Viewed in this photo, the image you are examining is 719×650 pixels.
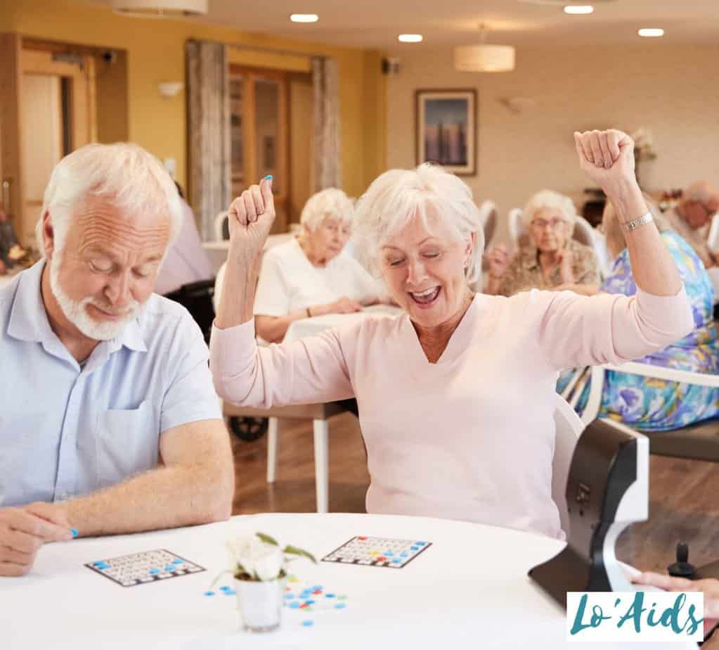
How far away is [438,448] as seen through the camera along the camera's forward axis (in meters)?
2.23

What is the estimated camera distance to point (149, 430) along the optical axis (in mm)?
2096

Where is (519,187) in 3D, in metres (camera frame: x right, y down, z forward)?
(1.98, -1.70, 14.52)

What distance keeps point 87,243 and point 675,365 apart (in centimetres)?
243

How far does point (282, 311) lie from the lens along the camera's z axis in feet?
15.5

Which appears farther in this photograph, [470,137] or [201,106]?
[470,137]

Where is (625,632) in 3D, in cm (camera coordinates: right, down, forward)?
(33, 38, 147)

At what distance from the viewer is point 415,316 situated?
230 cm

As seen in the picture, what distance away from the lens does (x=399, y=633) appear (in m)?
1.46

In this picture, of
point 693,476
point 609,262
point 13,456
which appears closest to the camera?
point 13,456

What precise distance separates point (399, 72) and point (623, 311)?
13.0 metres

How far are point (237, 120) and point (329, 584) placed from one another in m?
11.1

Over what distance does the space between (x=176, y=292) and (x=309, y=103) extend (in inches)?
337

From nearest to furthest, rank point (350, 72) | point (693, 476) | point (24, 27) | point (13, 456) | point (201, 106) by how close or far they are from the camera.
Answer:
point (13, 456) → point (693, 476) → point (24, 27) → point (201, 106) → point (350, 72)

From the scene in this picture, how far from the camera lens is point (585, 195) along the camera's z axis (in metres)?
14.0

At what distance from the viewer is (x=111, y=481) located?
2.08m

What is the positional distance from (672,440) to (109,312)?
2.25 m

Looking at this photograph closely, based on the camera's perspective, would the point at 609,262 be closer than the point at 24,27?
Yes

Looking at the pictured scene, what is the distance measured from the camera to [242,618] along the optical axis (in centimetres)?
146

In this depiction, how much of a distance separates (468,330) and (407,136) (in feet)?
42.3

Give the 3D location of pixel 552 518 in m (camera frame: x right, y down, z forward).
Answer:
(0.37, 0.37, 2.22)

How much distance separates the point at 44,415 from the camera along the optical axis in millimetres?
2035
